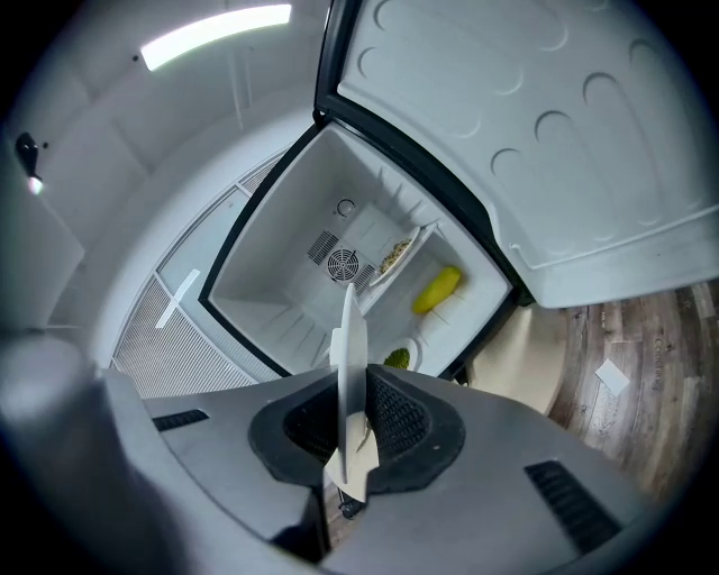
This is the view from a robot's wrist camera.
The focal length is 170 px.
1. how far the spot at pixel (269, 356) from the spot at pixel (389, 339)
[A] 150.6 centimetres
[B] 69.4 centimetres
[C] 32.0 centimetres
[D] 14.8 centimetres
[C] 32.0 centimetres
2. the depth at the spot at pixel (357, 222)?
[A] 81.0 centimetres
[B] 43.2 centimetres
[B] 43.2 centimetres
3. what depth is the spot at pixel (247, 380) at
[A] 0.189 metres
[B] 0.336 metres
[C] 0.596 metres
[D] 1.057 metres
[D] 1.057 metres
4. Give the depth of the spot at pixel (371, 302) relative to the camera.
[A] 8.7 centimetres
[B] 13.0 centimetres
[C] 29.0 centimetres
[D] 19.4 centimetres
[C] 29.0 centimetres
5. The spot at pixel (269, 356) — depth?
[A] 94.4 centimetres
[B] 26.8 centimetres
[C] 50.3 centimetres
[B] 26.8 centimetres
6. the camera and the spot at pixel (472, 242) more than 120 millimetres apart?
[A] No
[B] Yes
[B] Yes
